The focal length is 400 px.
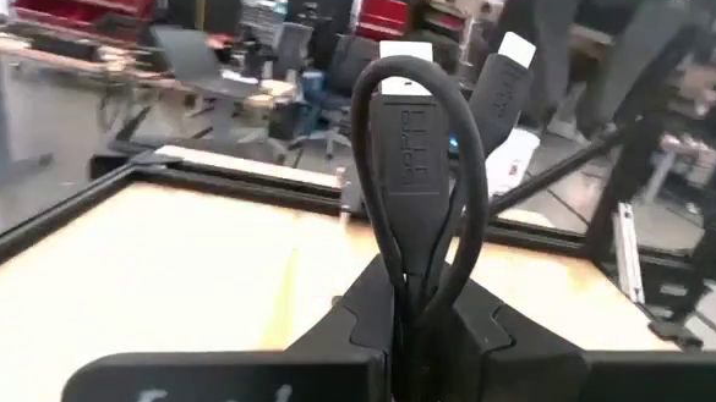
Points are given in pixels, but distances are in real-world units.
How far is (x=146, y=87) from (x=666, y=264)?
1.913 metres

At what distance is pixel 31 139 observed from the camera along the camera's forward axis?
2.786 m

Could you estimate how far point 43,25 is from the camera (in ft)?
6.307

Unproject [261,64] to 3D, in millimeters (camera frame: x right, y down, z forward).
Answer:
(-585, -831, 2434)

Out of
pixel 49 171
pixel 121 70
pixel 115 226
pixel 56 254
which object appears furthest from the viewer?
pixel 49 171

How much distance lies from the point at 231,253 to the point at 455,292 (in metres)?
0.419

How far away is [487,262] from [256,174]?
390 mm

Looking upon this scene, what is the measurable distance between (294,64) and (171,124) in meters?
1.101

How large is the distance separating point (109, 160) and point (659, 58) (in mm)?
1222

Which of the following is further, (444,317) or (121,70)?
(121,70)

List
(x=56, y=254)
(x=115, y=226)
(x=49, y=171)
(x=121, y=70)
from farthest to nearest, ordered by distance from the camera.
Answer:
(x=49, y=171)
(x=121, y=70)
(x=115, y=226)
(x=56, y=254)

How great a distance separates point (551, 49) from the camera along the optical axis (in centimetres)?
17.1

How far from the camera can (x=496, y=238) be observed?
62.8cm

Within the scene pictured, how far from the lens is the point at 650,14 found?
0.553ft

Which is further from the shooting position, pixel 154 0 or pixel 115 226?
pixel 154 0

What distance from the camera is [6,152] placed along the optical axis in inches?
91.30

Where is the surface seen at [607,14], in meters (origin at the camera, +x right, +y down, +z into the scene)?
(0.120, -0.090, 0.184)

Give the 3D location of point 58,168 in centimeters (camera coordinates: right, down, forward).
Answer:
(-186.6, -20.5, 252.4)

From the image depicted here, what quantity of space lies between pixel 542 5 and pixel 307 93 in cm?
370.1

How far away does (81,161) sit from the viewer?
8.709 ft

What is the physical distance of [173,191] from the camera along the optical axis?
1.904ft

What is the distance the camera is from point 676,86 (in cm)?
18.8
